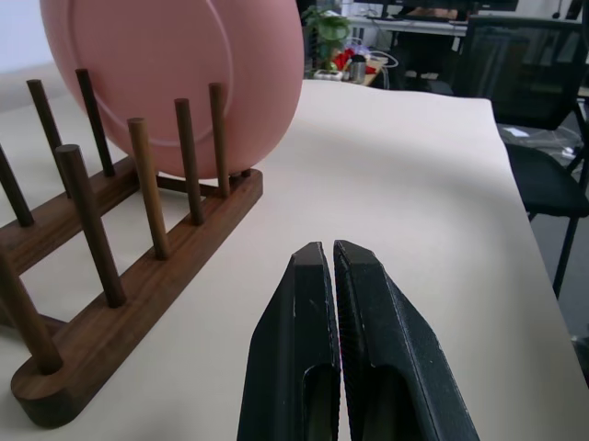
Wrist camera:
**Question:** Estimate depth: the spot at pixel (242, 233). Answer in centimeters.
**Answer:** 25.3 centimeters.

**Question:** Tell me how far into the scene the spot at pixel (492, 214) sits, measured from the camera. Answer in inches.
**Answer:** 11.3 inches.

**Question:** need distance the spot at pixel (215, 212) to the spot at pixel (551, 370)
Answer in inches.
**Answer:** 8.1 inches.

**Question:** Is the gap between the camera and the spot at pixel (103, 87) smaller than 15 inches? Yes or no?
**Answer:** Yes.

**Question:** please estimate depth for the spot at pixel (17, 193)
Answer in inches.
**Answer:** 8.5 inches.

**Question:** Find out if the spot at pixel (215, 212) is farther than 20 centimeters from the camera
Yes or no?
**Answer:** Yes.

